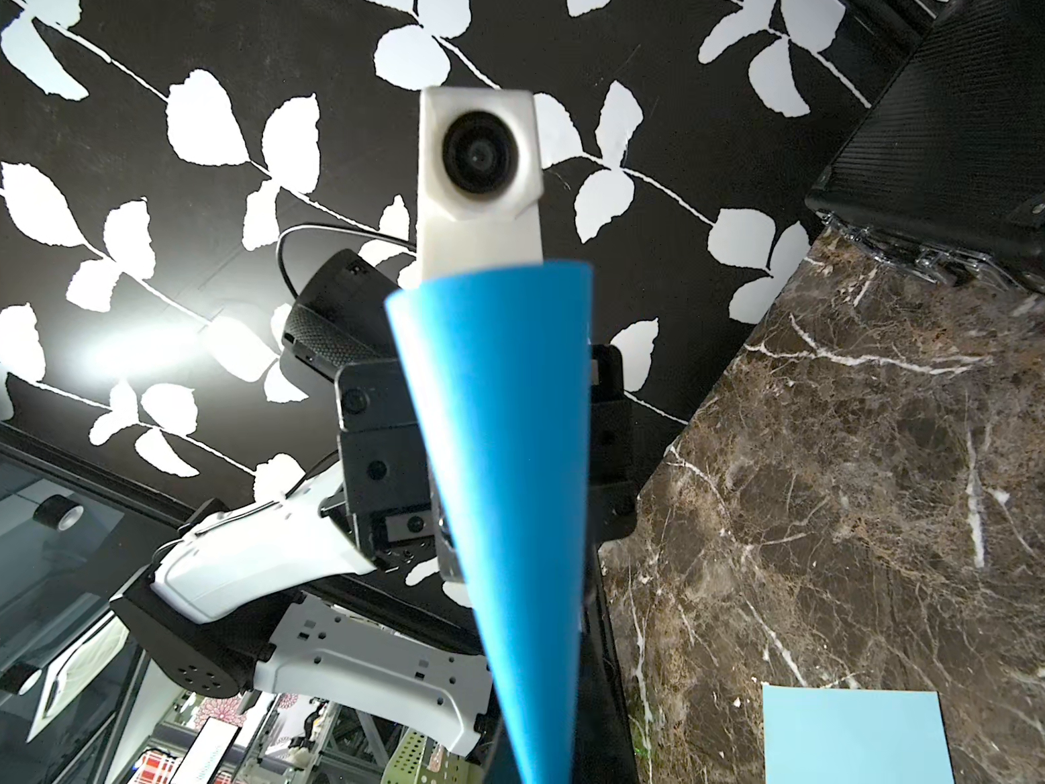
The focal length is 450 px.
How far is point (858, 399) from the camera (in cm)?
39.0
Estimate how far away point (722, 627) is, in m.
0.410
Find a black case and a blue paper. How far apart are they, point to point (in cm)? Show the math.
Black case: at (1017, 170), depth ≈ 28.1 cm
Blue paper: at (838, 735), depth ≈ 28.5 cm
Difference in the image plane ≈ 35.0 cm
Depth difference = 28.5 - 28.1 = 0.4 cm
Distance = √(difference in the image plane² + depth difference²) = √(35.0² + 0.4²) = 35.0 cm
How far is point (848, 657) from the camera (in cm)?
30.2
